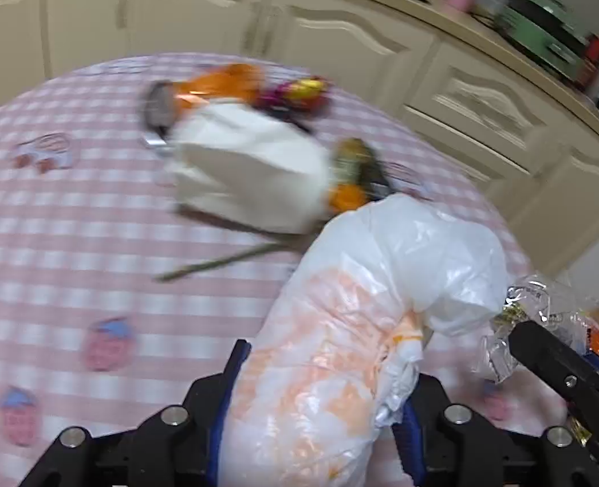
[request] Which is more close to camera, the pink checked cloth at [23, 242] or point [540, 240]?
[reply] the pink checked cloth at [23, 242]
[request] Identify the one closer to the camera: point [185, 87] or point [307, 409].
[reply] point [307, 409]
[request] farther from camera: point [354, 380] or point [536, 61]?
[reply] point [536, 61]
